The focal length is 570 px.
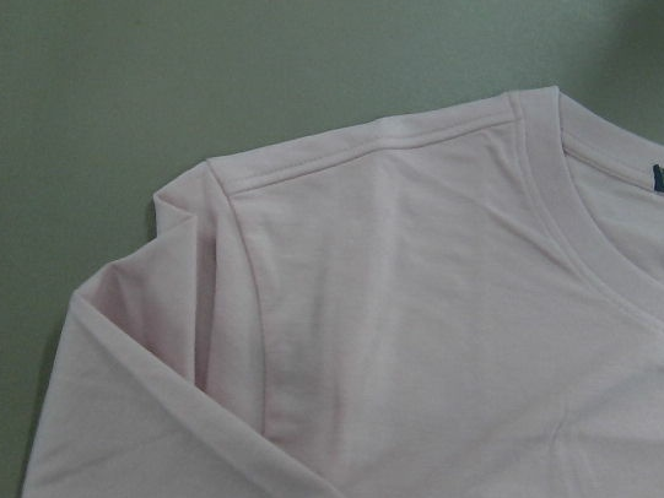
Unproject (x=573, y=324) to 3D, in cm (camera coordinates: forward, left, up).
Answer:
(22.2, -9.4, -2.9)

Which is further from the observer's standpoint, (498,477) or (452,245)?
(452,245)

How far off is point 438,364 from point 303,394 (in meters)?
0.051

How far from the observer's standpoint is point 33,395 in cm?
18.2

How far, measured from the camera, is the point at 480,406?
206 millimetres

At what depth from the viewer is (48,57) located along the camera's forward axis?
0.217 metres

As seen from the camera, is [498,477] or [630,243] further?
[630,243]

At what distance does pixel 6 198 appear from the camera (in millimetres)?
199

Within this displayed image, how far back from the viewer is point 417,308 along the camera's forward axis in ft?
0.698

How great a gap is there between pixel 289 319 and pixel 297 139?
0.072 meters

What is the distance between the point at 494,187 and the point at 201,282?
0.122 metres

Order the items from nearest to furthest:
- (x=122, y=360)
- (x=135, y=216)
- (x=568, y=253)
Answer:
1. (x=122, y=360)
2. (x=135, y=216)
3. (x=568, y=253)

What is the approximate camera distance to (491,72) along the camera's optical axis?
251 millimetres

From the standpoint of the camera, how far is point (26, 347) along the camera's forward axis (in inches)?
7.31

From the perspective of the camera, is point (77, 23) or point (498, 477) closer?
point (498, 477)

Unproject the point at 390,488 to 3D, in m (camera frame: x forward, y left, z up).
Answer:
(0.192, -0.020, -0.081)

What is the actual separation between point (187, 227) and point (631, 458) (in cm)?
18.4

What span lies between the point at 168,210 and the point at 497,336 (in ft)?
0.428

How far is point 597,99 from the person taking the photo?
256 millimetres

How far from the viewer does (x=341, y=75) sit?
237mm

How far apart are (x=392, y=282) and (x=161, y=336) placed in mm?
85

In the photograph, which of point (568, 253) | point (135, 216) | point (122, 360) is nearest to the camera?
point (122, 360)

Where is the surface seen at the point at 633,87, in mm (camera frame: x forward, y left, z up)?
(262, -137, 73)
